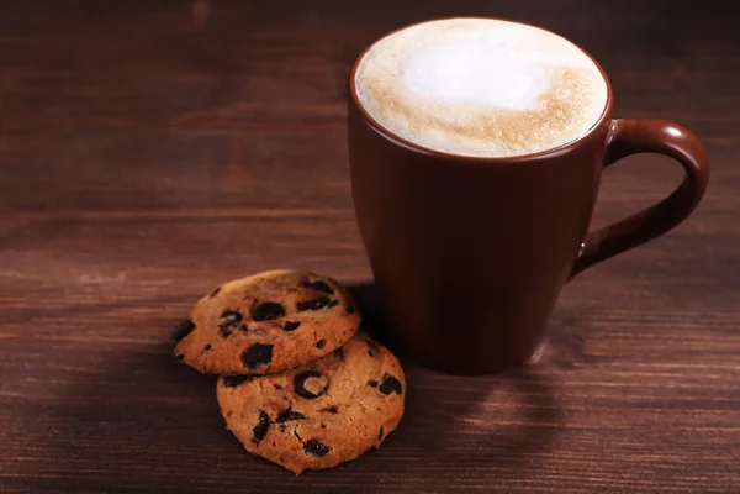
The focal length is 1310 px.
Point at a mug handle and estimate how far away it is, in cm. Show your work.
Position in the image: (661, 210)
Endpoints: (571, 277), (682, 127)
Size in pixels = √((682 − 571)² + (277 − 127)²) = 187 px
Actual size ≈ 6.2 cm
Depth = focal length × actual size / size in pixels = 1310 × 6.2 / 187 = 43.4 cm
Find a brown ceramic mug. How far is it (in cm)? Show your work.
Position in the image: (496, 231)
Endpoints: (373, 268), (708, 167)
Size in pixels = √((708 − 373)² + (268 − 167)²) = 350 px
Actual size ≈ 11.5 cm
Depth = focal length × actual size / size in pixels = 1310 × 11.5 / 350 = 43.0 cm
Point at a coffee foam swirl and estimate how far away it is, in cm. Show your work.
Position in the image: (481, 88)
Endpoints: (355, 78), (604, 95)
Size in pixels = √((604 − 355)² + (95 − 78)²) = 250 px
Actual size ≈ 8.1 cm
Depth = focal length × actual size / size in pixels = 1310 × 8.1 / 250 = 42.4 cm
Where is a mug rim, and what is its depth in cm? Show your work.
Position in the image: (466, 157)
Endpoints: (350, 95), (609, 117)
Size in pixels = √((609 − 350)² + (117 − 95)²) = 260 px
Actual size ≈ 8.2 cm
Depth = focal length × actual size / size in pixels = 1310 × 8.2 / 260 = 41.3 cm
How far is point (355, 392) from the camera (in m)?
0.443
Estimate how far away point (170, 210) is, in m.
0.565
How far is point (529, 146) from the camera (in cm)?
40.6
